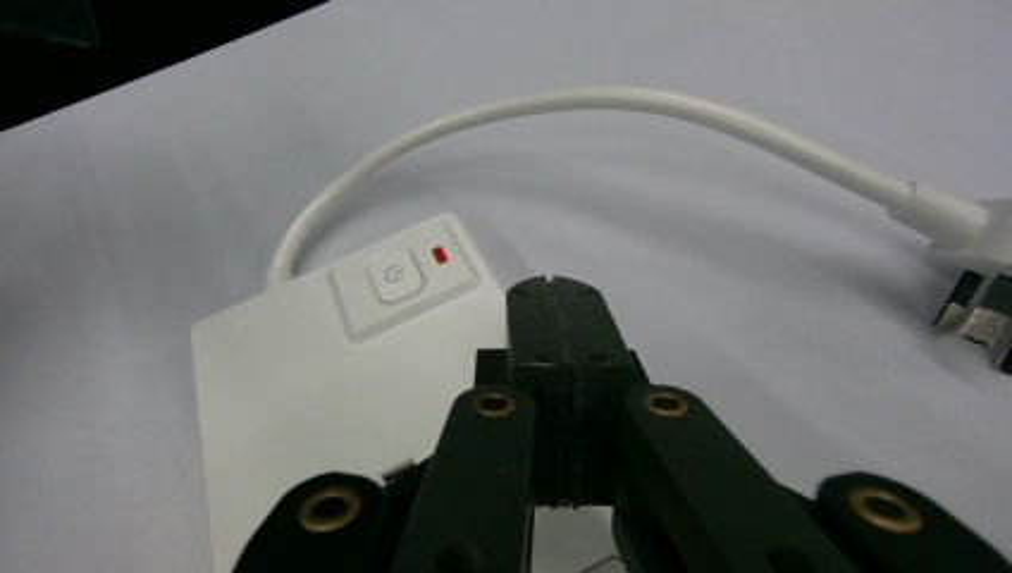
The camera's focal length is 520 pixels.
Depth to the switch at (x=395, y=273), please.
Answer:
That's 0.145 m.
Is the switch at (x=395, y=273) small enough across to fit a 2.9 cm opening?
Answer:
Yes.
